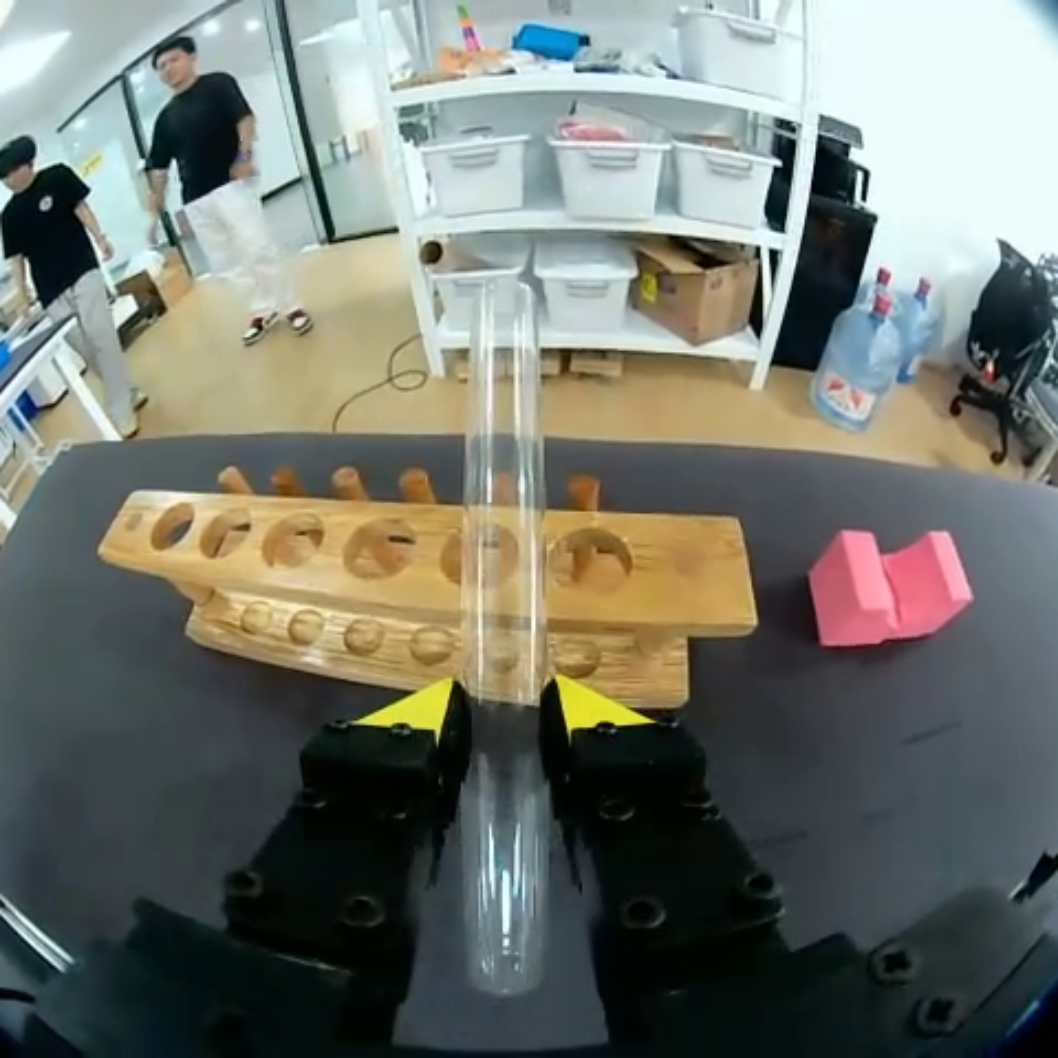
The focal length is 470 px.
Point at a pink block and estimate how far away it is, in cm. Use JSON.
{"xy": [851, 600], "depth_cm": 16.1}
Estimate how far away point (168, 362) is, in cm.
206.4
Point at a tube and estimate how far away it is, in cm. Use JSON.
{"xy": [505, 803], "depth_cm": 8.9}
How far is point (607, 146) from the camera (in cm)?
84.0
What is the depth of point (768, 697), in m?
0.17
